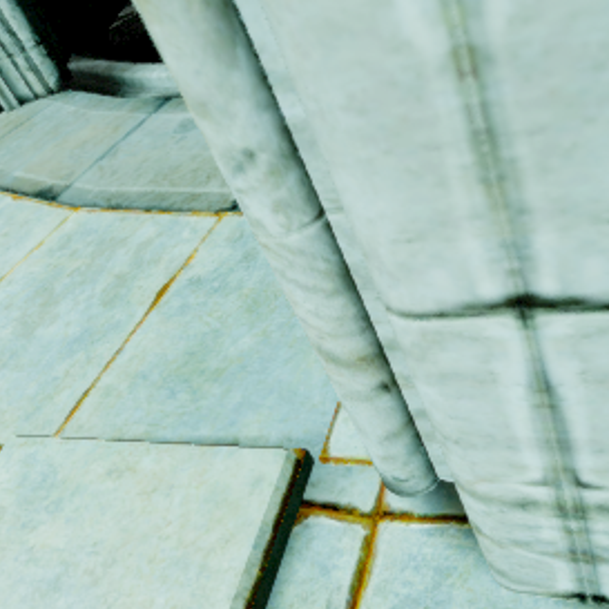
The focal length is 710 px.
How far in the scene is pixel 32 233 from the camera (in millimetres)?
2648

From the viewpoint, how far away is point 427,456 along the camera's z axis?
3.96 feet

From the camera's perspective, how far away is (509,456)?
32.2 inches

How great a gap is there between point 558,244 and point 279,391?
1.04m

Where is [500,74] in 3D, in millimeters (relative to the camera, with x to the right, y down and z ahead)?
(136, -158, 500)

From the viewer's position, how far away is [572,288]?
615mm

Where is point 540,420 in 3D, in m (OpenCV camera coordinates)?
(0.25, 0.12, 0.75)

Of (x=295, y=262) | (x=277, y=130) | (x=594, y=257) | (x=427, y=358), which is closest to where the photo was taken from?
(x=594, y=257)

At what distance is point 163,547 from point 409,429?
0.50 m

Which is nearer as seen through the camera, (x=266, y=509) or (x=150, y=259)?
(x=266, y=509)

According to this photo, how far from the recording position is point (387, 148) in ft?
1.87

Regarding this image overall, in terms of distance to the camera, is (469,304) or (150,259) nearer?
(469,304)

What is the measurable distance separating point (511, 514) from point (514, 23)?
0.64 m

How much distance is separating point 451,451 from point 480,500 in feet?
0.34

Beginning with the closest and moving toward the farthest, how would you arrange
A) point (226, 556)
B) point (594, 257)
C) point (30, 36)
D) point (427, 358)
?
point (594, 257) < point (427, 358) < point (226, 556) < point (30, 36)

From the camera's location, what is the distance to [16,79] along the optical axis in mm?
3813

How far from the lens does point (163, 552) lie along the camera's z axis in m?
1.27

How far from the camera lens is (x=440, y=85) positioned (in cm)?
52

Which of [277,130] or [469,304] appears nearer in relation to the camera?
[469,304]

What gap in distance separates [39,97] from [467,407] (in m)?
3.70

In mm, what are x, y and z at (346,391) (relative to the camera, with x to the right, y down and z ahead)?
(65, 134, 1083)

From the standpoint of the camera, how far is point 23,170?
316 cm

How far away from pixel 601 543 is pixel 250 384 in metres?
0.89
